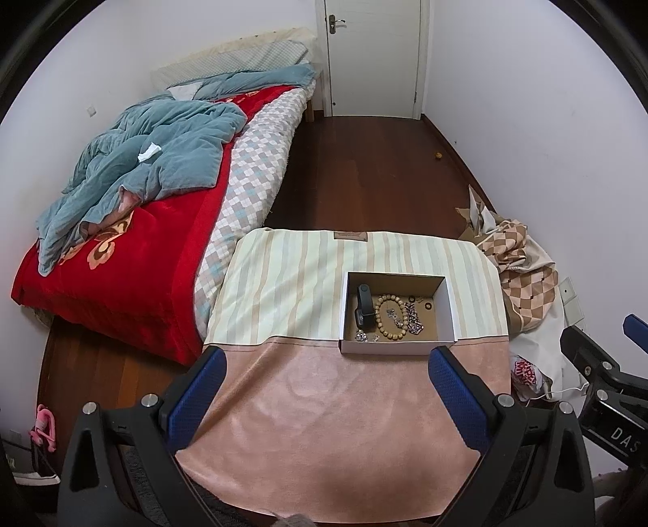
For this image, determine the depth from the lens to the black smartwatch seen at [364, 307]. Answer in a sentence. In camera coordinates, the black smartwatch seen at [364, 307] has a depth of 39.9 centimetres.
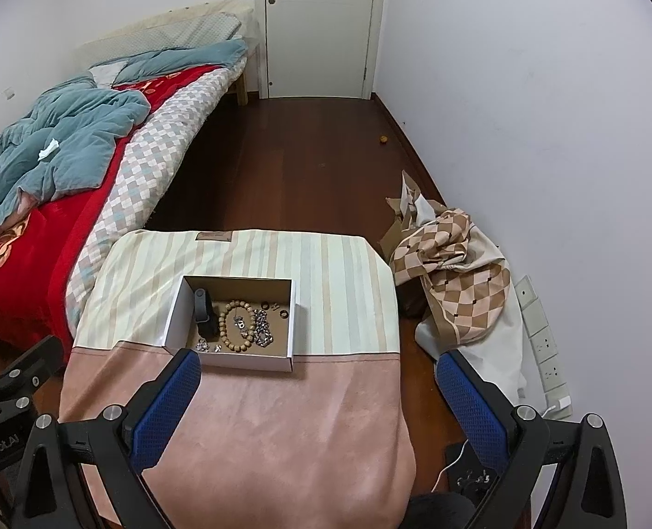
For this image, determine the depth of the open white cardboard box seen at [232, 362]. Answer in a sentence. In camera coordinates, the open white cardboard box seen at [232, 362] has a depth of 36.6 centimetres.
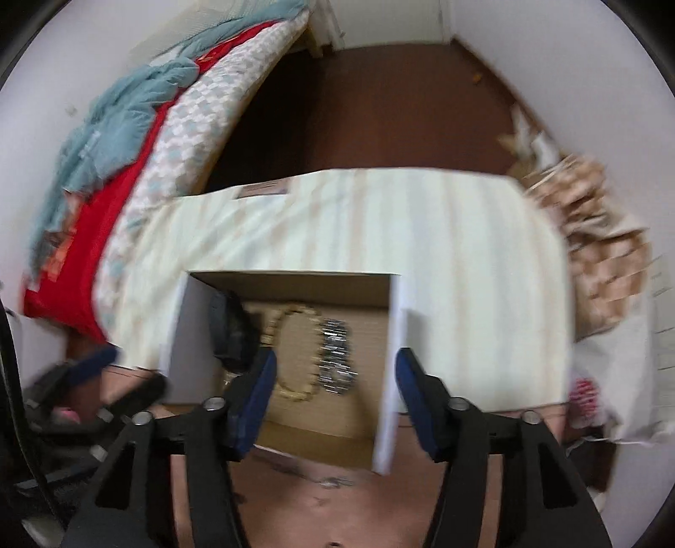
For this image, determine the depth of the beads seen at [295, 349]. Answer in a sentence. In camera coordinates, the beads seen at [295, 349] has a depth of 22.5 centimetres.
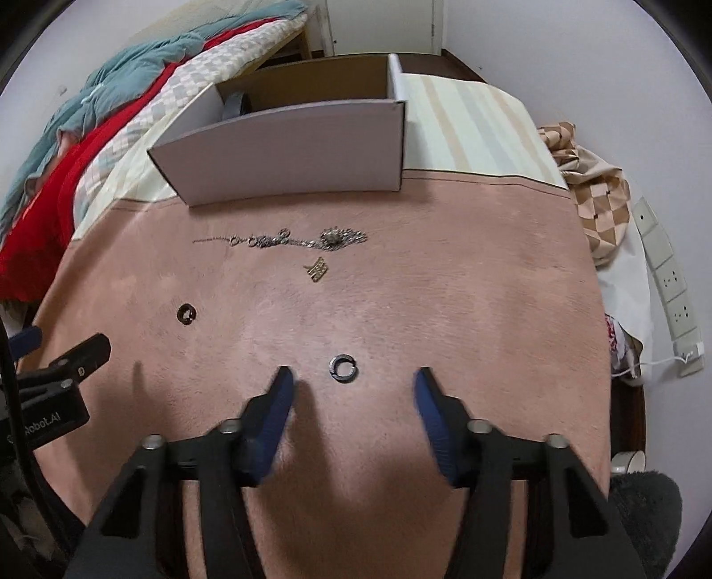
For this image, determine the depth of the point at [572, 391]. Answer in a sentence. In camera coordinates, the point at [572, 391] has a depth of 11.5 centimetres.
